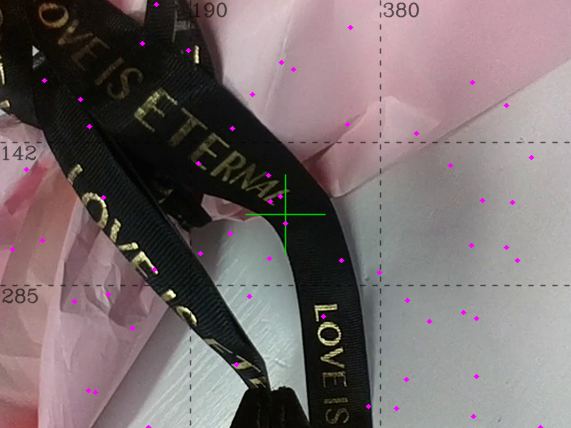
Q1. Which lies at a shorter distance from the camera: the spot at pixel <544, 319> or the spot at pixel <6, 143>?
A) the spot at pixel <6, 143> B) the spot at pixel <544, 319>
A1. A

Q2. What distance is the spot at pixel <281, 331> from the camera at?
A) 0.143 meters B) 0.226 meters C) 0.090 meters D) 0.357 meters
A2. A

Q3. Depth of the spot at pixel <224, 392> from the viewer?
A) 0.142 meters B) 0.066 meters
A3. A

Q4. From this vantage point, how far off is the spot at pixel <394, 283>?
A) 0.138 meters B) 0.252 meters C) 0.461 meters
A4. A

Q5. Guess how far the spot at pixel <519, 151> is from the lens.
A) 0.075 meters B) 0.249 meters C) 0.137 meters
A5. C

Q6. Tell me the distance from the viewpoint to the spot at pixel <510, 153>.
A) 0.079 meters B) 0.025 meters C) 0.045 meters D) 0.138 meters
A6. D

